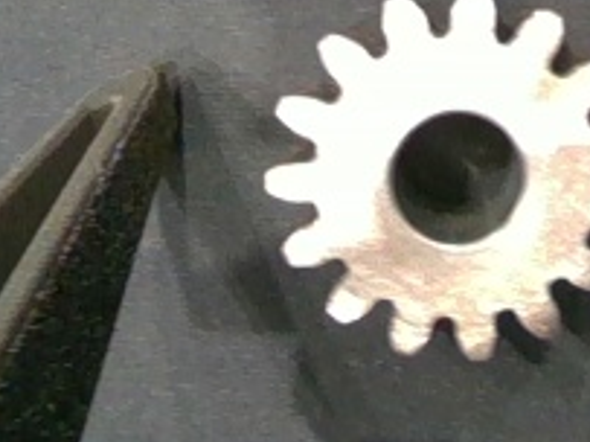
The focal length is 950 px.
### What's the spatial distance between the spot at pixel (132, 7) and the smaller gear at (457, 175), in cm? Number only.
5.0

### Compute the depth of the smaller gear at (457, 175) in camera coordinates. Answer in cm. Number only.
12.4

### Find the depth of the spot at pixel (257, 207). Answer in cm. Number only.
13.5

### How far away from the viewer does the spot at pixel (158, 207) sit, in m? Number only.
0.137

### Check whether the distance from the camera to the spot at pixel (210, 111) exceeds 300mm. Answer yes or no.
no

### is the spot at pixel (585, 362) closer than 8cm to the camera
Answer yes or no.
no

